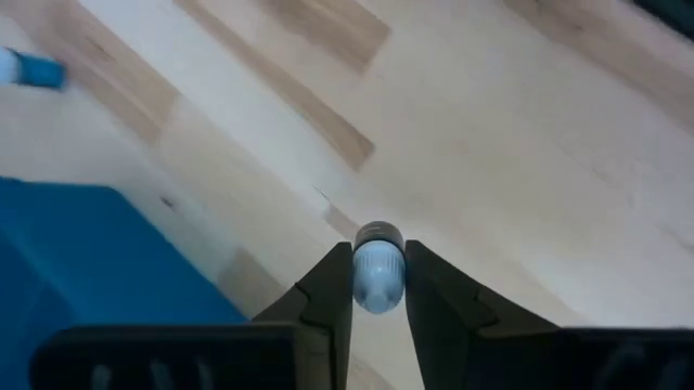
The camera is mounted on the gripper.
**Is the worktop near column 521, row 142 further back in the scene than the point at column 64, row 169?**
No

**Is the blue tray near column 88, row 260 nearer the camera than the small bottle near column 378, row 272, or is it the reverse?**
The small bottle sits closer.

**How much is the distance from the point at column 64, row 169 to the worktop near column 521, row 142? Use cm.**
Straight line: 25.4 cm.

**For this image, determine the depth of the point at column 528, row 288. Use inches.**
Approximately 5.7 in.

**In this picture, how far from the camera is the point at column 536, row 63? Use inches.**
5.2 in from the camera.

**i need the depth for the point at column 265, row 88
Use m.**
The point at column 265, row 88 sits about 0.166 m away.

